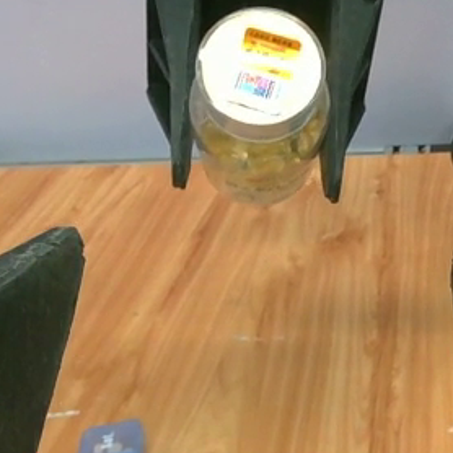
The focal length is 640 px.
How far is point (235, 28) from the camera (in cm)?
19.7
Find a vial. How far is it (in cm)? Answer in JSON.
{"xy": [259, 100], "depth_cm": 19.0}
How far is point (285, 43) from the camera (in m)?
0.196
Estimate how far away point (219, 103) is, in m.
0.189
